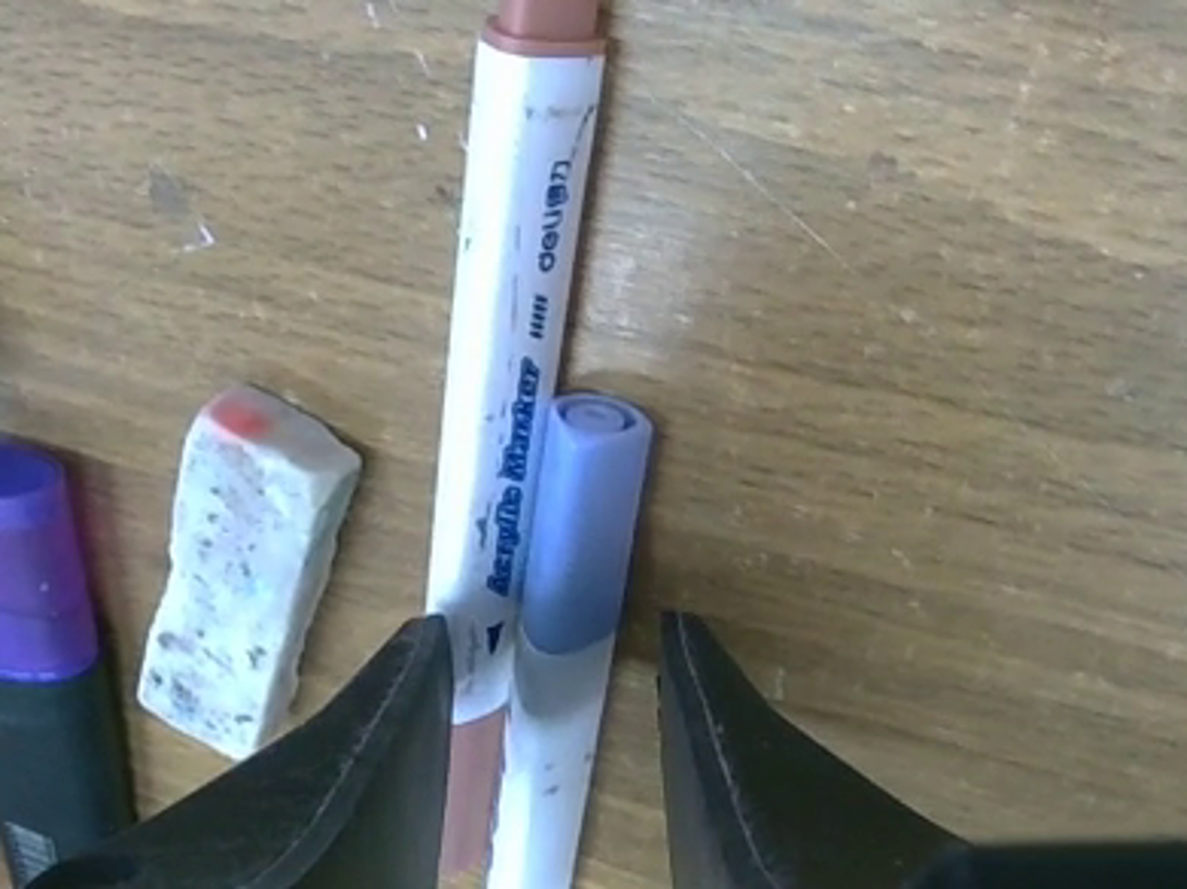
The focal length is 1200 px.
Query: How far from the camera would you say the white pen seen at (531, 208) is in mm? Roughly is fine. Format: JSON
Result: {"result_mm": 126}
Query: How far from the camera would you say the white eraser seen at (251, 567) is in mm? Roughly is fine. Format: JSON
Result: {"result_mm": 157}
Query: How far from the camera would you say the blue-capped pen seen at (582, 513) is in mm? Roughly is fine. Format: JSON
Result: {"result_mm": 138}
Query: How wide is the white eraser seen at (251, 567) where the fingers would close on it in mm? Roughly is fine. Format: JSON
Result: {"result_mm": 22}
